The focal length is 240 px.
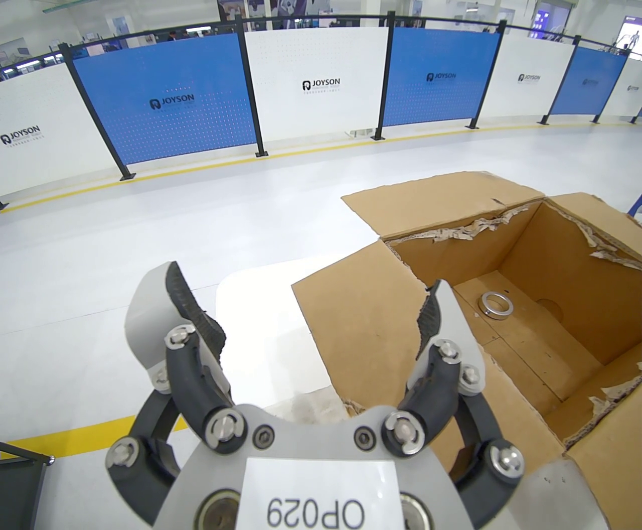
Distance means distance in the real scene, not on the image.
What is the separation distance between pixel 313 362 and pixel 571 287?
69.9 cm

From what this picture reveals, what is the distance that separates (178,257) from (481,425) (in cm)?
171.2

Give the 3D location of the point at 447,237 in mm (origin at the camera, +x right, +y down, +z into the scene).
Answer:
(178, -43, 312)

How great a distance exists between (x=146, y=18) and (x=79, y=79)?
806 mm

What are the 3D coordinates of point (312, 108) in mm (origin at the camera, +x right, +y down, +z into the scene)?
(10, -1748, 2555)

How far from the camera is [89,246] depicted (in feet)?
5.453

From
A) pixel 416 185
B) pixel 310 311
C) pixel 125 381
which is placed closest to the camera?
pixel 310 311

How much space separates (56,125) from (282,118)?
7.081 ft

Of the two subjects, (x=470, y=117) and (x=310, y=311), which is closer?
(x=310, y=311)

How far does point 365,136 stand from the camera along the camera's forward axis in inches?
115.56

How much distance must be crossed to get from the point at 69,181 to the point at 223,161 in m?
1.639

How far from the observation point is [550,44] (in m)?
2.685

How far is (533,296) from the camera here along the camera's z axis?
0.406 metres

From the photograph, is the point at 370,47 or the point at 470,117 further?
the point at 470,117

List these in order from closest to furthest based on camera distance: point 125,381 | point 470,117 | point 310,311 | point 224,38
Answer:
point 310,311
point 125,381
point 224,38
point 470,117

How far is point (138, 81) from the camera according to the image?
2018 millimetres

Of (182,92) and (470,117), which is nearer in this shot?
(182,92)

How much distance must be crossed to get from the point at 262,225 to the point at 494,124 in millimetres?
3914

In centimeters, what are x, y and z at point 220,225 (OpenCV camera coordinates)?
(-66.1, -32.4, 174.8)

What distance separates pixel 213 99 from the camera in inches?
89.51

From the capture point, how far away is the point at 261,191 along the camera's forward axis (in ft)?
6.858

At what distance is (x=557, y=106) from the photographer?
3.365 m

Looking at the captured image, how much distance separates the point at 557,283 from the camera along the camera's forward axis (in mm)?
363
